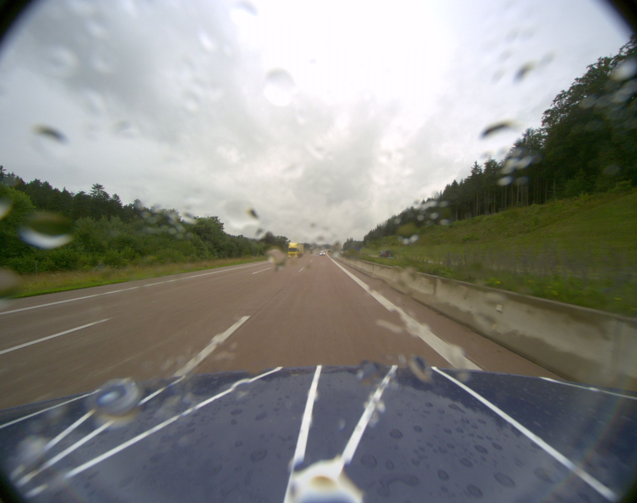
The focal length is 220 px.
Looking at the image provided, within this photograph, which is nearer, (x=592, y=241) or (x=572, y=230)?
(x=592, y=241)

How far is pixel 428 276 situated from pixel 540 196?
105816 mm

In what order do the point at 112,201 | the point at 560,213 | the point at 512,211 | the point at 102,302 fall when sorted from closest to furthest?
1. the point at 102,302
2. the point at 560,213
3. the point at 512,211
4. the point at 112,201

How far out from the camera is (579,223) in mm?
31645

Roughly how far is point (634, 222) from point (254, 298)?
4157 cm

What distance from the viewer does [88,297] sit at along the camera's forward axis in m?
9.61

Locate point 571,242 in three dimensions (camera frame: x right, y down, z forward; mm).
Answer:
(31175, -1476, 27734)

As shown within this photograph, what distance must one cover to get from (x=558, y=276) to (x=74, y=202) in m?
110

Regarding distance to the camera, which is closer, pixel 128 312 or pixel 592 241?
pixel 128 312

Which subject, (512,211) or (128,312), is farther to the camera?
(512,211)

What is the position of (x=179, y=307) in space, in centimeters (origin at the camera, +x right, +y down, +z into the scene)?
(-450, 172, 718)

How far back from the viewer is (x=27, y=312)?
7122mm

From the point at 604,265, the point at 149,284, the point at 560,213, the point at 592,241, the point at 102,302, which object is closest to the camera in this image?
the point at 604,265

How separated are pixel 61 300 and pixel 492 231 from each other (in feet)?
197

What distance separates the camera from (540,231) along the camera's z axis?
117 ft

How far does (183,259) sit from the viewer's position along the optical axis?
4025 cm

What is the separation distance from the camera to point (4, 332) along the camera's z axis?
17.1 ft

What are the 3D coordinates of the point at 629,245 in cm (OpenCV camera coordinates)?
(2986, -85, 2154)

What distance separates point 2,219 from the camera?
20.0 meters

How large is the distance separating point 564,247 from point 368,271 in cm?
2987

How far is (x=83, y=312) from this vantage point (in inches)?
272

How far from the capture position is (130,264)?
29.4 m

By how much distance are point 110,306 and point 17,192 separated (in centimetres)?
2811
